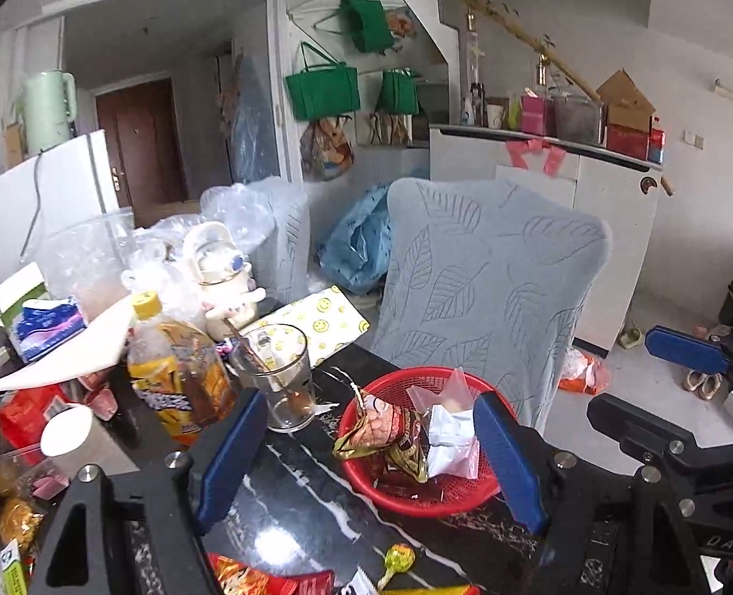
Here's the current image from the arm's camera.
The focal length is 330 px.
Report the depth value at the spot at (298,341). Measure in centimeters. ~36.1 cm
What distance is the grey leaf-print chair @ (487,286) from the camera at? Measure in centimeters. ~58.0 cm
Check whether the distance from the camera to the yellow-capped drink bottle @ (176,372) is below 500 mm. Yes
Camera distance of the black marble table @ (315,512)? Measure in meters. ~0.276 m
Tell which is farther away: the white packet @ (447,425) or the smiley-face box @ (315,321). The smiley-face box
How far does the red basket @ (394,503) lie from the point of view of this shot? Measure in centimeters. ~23.1 cm
